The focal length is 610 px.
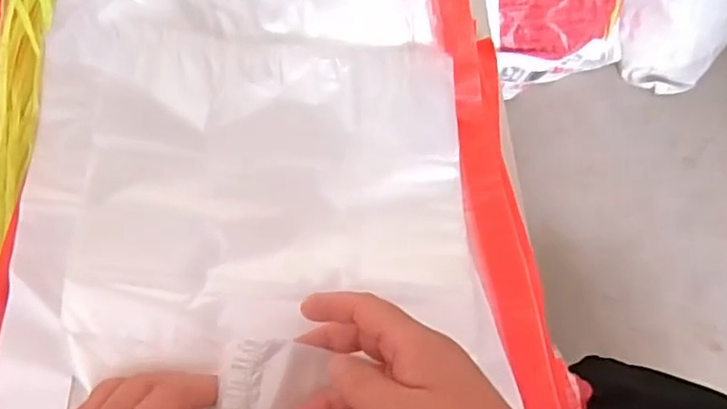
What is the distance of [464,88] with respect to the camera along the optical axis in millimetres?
482

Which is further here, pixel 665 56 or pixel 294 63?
pixel 665 56

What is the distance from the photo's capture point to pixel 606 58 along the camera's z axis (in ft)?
3.999

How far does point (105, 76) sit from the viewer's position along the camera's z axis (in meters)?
0.424

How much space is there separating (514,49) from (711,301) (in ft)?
1.751

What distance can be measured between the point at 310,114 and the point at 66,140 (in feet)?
0.575

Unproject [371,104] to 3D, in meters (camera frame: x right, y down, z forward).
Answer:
(0.004, -0.076, 0.463)

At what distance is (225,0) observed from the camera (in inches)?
17.74

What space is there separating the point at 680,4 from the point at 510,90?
332 mm

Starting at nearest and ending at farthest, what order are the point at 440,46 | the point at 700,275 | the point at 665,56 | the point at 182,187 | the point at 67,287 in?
the point at 67,287 → the point at 182,187 → the point at 440,46 → the point at 700,275 → the point at 665,56

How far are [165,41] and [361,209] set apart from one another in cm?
18.9

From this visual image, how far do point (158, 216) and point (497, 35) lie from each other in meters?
0.832

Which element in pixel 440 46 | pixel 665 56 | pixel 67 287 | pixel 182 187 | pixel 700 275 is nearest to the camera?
pixel 67 287

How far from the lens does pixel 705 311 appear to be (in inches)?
41.95

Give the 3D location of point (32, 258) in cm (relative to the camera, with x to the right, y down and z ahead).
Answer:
(-21.5, 3.4, 37.6)

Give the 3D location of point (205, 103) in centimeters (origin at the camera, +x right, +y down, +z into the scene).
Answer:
(-11.7, -7.5, 43.9)

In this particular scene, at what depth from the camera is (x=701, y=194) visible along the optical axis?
1135 mm

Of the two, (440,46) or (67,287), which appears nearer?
(67,287)

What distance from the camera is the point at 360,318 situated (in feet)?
1.096

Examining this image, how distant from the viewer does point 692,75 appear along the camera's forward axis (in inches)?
49.86

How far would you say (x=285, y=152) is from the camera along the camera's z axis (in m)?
0.446

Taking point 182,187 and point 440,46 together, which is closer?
point 182,187

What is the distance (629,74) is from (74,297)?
120.6cm
